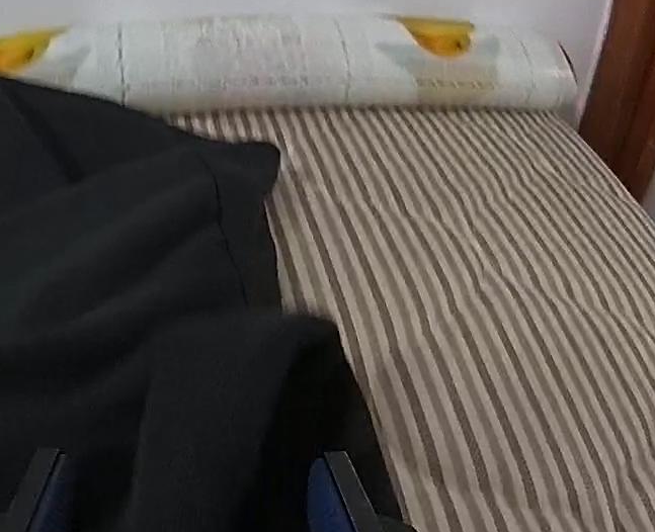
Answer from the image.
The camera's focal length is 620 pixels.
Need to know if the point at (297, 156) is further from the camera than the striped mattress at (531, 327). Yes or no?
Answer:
Yes.
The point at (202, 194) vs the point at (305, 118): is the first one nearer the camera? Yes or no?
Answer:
Yes.
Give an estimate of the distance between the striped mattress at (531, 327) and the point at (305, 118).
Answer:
163 mm.
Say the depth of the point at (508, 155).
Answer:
338 mm.
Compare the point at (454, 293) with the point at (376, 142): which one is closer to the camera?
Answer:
The point at (454, 293).
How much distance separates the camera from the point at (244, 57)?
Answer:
312 mm.
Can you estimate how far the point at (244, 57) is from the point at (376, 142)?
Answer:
81 mm.
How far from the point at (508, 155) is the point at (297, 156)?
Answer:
121 mm.
